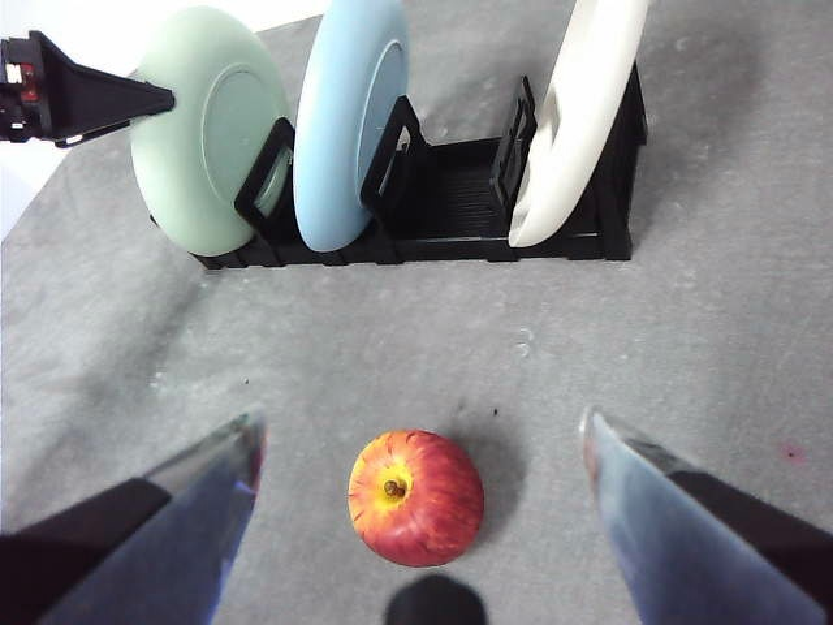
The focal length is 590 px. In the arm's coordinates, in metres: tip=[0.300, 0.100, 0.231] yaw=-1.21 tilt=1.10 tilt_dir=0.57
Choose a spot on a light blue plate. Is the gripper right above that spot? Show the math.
Light blue plate: at (357, 68)
Where the gripper would land: (582, 624)
Error right in the image ≈ -0.060 m
Error up in the image ≈ 0.263 m
Image right, in the arm's axes = (cos(yaw), sin(yaw)) = (cos(-1.21), sin(-1.21)) = (0.353, -0.936)
Image up, in the arm's axes = (-sin(yaw), cos(yaw)) = (0.936, 0.353)
Move = error right · image right + error up · image up = -0.060 · (0.353, -0.936) + 0.263 · (0.936, 0.353) = (0.225, 0.149) m
Target = tip + move = (0.300, 0.100) + (0.225, 0.149) = (0.525, 0.249) m
Length of the move = √(0.225² + 0.149²) = 0.270 m
Lined up (within 0.02 m)? 0.270 ≥ 0.02, so no
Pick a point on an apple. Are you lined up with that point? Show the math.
Apple: at (414, 491)
Where the gripper would land: (582, 624)
Error right in the image ≈ -0.065 m
Error up in the image ≈ 0.052 m
Image right, in the arm's axes = (cos(yaw), sin(yaw)) = (cos(-1.21), sin(-1.21)) = (0.353, -0.936)
Image up, in the arm's axes = (-sin(yaw), cos(yaw)) = (0.936, 0.353)
Move = error right · image right + error up · image up = -0.065 · (0.353, -0.936) + 0.052 · (0.936, 0.353) = (0.026, 0.079) m
Target = tip + move = (0.300, 0.100) + (0.026, 0.079) = (0.326, 0.179) m
Length of the move = √(0.026² + 0.079²) = 0.083 m
Lined up (within 0.02 m)? 0.083 ≥ 0.02, so no
